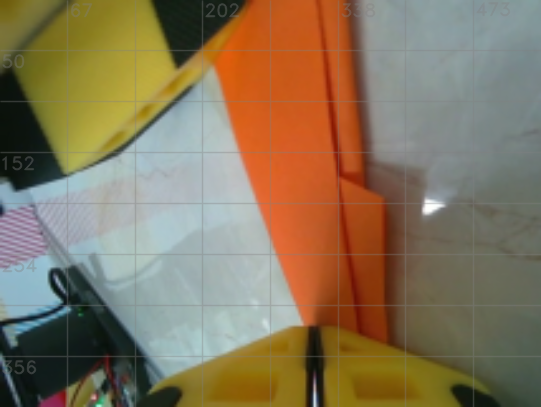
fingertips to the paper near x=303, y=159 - 4.5 centimetres
